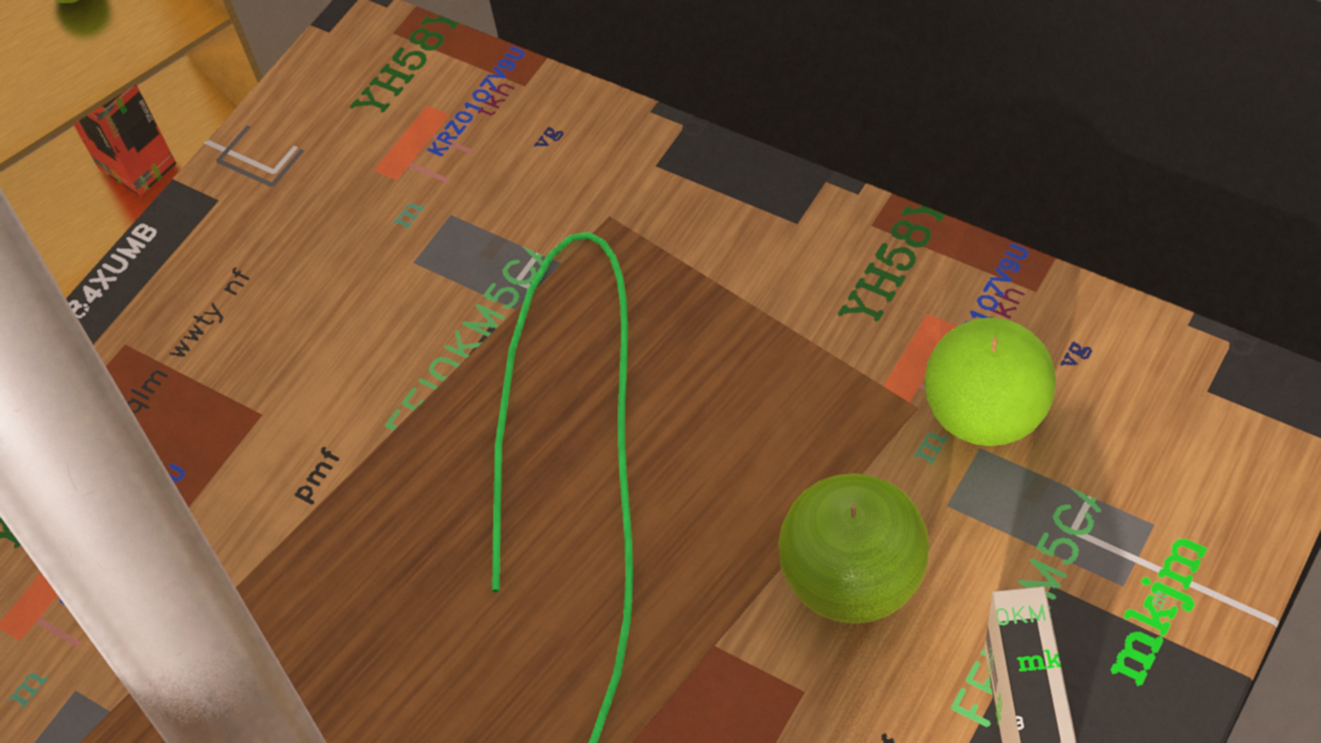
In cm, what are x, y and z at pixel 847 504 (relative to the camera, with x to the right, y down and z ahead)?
(9.7, 6.9, 92.1)

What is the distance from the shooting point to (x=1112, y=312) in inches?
41.57

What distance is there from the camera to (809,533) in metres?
0.920

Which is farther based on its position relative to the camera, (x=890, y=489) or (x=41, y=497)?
(x=890, y=489)

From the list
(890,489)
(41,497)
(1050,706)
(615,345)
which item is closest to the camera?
(41,497)

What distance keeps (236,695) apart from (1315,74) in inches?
28.99

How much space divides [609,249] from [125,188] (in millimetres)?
1478

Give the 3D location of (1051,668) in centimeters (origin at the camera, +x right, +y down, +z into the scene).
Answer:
(19.1, 14.5, 86.3)

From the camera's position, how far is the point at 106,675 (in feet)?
3.246

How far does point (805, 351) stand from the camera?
1061 millimetres

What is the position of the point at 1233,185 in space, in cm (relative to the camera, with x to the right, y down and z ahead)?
(37.8, -12.3, 116.8)

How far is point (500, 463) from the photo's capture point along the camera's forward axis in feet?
3.396

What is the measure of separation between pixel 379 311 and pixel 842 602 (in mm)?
365

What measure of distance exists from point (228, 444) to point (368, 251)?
157 millimetres

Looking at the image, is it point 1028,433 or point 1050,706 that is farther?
point 1028,433

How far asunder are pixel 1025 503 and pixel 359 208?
46.7 cm

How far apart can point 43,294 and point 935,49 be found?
32.00 inches

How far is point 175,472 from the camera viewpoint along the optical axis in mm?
1057

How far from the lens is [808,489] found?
945mm

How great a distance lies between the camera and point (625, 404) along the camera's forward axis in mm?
1049

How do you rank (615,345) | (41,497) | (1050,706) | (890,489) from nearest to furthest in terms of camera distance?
(41,497) < (1050,706) < (890,489) < (615,345)

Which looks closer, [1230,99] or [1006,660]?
[1006,660]

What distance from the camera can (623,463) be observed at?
102.6cm
